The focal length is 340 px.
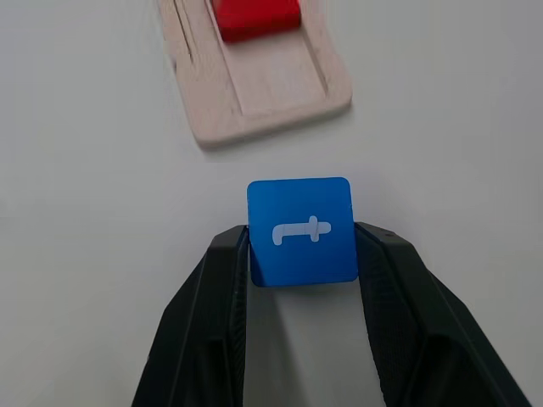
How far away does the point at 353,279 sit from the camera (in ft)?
0.294

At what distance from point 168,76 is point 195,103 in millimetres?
19

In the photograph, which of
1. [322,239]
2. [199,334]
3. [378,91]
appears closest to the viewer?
[199,334]

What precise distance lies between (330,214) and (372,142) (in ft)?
0.140

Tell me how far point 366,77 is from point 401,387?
105 mm

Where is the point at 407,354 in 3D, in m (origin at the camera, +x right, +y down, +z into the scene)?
(0.027, 0.029, 0.064)

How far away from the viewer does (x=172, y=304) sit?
2.63 inches

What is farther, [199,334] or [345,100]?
[345,100]

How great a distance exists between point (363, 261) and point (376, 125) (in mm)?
59

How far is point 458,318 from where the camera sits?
62 mm

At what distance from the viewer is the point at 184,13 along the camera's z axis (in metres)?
0.126

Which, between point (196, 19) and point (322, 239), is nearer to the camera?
point (322, 239)

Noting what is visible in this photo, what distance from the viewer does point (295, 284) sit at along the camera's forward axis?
8.9 centimetres

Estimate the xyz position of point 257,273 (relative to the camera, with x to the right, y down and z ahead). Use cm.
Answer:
(-0.3, 1.8, 8.9)

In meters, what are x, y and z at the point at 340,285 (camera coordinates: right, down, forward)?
(0.023, 0.026, 0.108)

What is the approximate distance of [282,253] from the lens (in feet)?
0.296

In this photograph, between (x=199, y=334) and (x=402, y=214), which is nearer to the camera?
(x=199, y=334)

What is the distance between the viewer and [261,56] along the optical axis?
4.95 inches

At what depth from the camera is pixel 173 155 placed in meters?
0.118

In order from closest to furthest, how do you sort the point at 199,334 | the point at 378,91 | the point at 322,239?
the point at 199,334, the point at 322,239, the point at 378,91

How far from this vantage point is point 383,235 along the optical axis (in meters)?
0.084

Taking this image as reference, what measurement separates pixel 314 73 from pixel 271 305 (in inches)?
3.36
